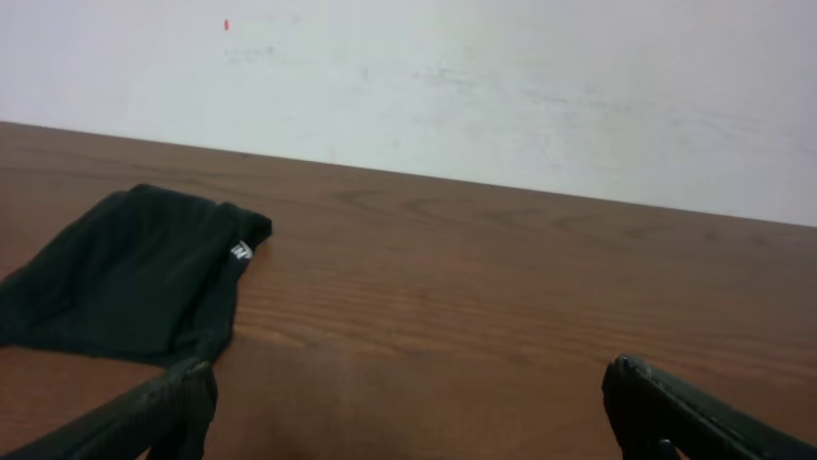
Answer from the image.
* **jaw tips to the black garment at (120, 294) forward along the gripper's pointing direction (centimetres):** 18
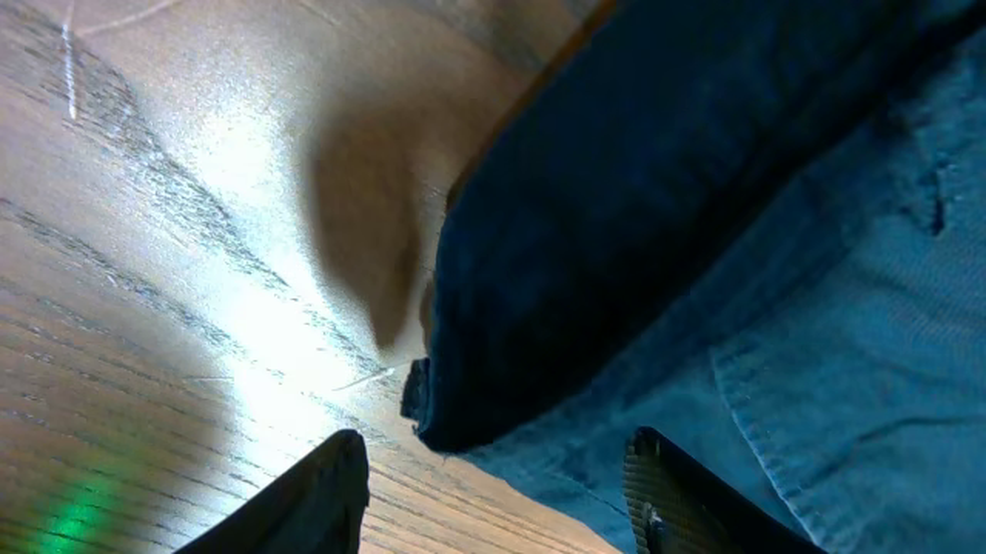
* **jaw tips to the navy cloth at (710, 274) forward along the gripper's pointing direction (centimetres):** 2
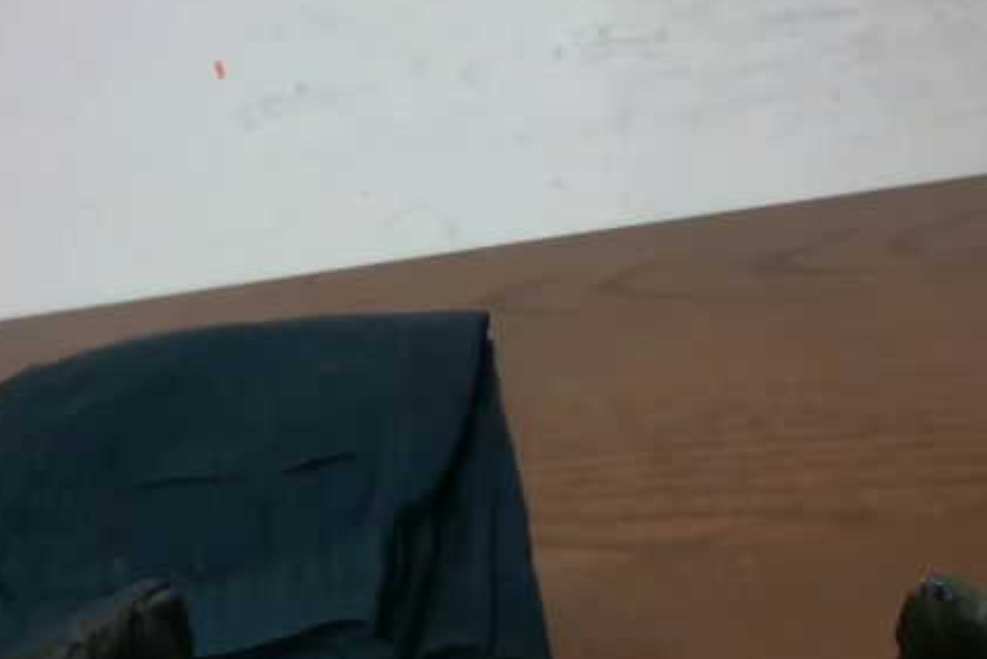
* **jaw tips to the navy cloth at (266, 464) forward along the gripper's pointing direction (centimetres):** 21
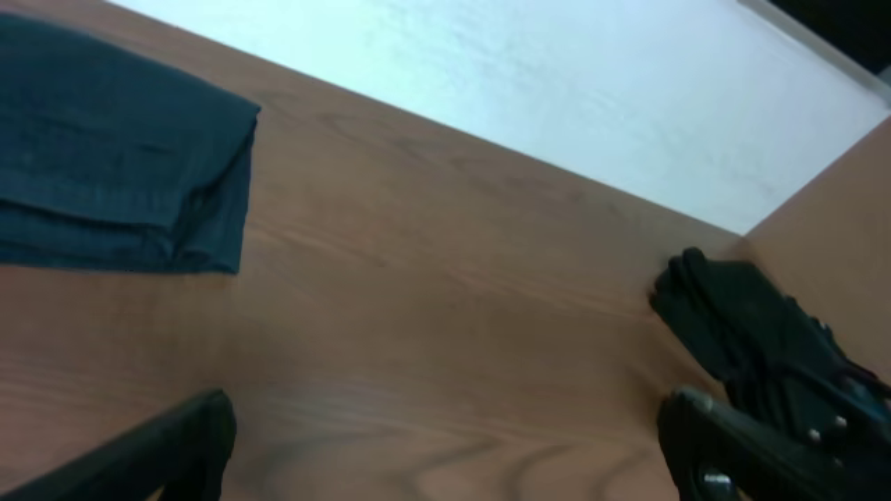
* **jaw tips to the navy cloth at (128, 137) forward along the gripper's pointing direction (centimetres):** 33
